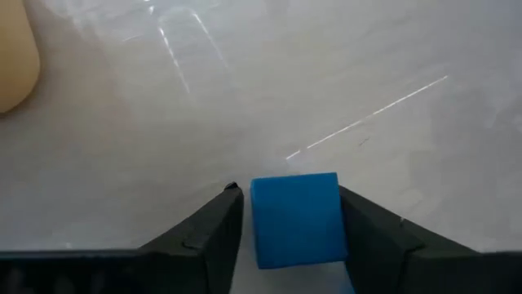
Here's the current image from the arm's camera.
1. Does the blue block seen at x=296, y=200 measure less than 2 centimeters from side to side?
No
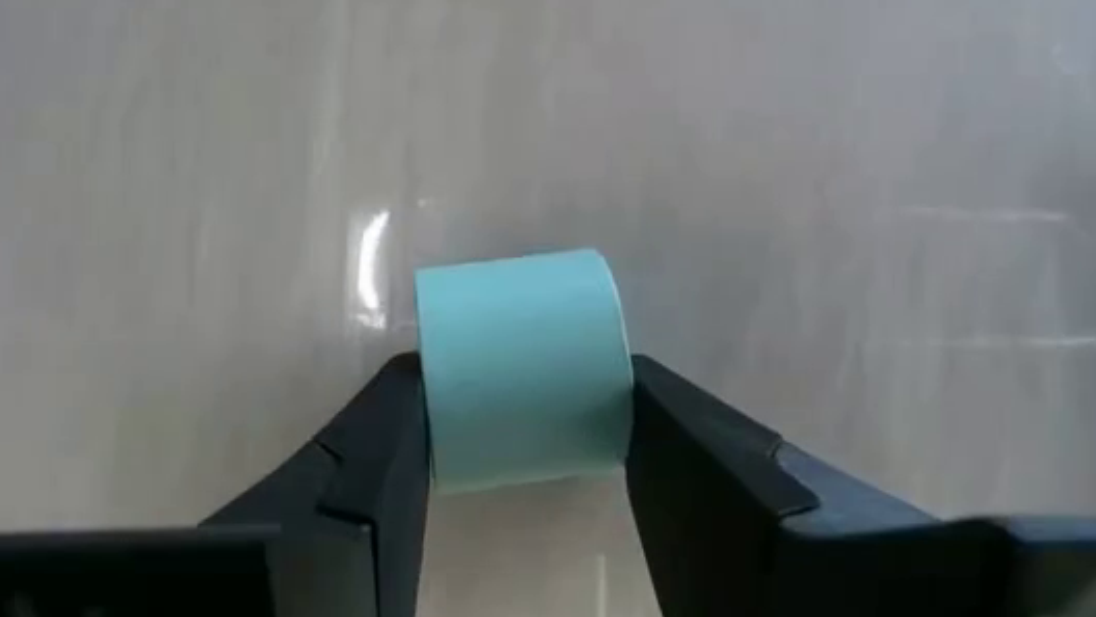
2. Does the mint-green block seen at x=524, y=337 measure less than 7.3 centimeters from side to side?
Yes
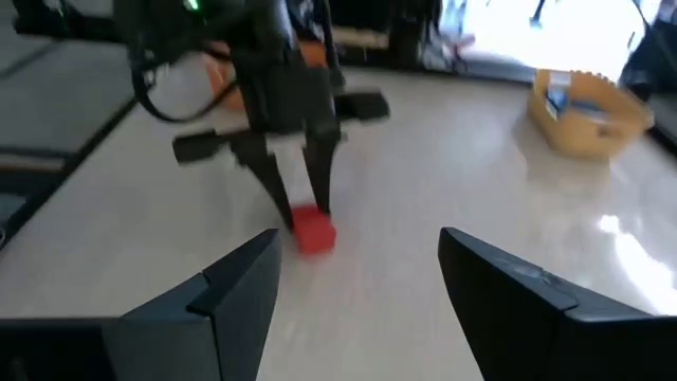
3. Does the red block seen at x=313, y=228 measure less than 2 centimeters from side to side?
No
